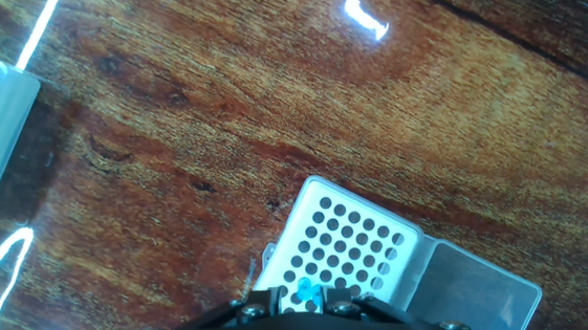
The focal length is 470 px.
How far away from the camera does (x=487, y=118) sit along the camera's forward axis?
1.201ft

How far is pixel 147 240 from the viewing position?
14.39 inches

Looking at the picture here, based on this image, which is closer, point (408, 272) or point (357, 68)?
point (408, 272)

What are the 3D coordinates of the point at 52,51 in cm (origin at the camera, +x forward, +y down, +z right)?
(37.1, -8.7, -18.5)

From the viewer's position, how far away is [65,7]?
371 millimetres

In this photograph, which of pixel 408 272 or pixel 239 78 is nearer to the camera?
pixel 408 272

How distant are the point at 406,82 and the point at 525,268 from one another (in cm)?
17.1

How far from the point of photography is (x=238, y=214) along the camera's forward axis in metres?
0.366

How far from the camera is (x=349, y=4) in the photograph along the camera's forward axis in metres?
0.370

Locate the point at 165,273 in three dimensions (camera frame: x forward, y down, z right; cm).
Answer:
(36.5, 8.3, -9.8)

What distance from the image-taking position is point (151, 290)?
36.4 cm

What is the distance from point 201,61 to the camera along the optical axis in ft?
1.212

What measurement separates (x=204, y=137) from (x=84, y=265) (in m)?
0.133

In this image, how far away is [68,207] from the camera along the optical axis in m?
0.367

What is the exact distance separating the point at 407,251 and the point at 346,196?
0.053 meters

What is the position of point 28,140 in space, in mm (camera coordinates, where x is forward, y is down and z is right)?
(369, -18, -202)

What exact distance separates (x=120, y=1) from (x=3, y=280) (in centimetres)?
23.0

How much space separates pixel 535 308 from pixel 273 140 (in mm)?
233

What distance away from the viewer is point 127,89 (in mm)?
369

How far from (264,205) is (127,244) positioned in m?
0.108

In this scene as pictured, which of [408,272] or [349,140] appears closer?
[408,272]
